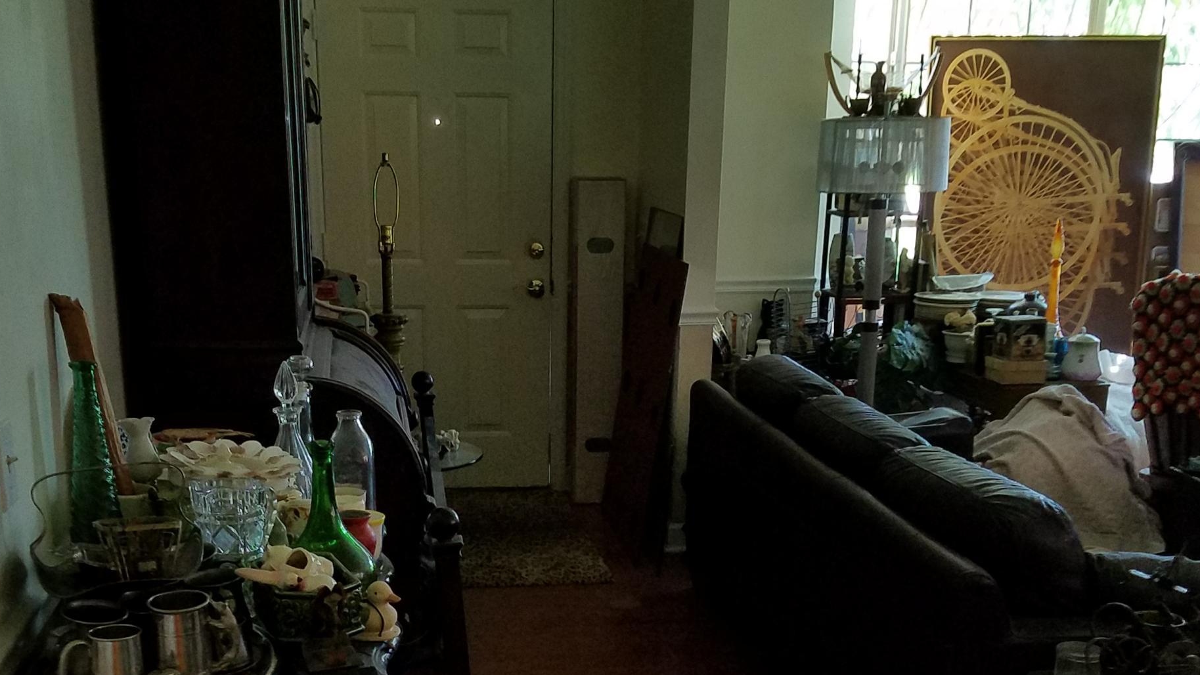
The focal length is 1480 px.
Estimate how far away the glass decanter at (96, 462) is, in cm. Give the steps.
Edge pixels: (94, 363), (94, 541)
Real span ≈ 32.5 cm
Span in the image = 541 - 363 = 178 px
Distance from the camera = focal length · real span / span in the image = 1480 · 32.5 / 178 = 270.2 cm
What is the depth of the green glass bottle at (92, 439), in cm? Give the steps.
Edge pixels: (93, 363), (93, 541)
Real span ≈ 32.6 cm
Span in the image = 541 - 363 = 178 px
Distance from the camera = focal length · real span / span in the image = 1480 · 32.6 / 178 = 271.1 cm
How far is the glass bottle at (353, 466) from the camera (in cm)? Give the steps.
Edge pixels: (349, 408), (356, 510)
Real span ≈ 19.7 cm
Span in the image = √((356 - 349)² + (510 - 408)²) = 102 px
Distance from the camera = focal length · real span / span in the image = 1480 · 19.7 / 102 = 285.8 cm
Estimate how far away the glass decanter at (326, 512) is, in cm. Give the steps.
Edge pixels: (310, 441), (361, 581)
Real span ≈ 24.2 cm
Span in the image = √((361 - 310)² + (581 - 441)²) = 149 px
Distance from the camera = focal length · real span / span in the image = 1480 · 24.2 / 149 = 240.4 cm
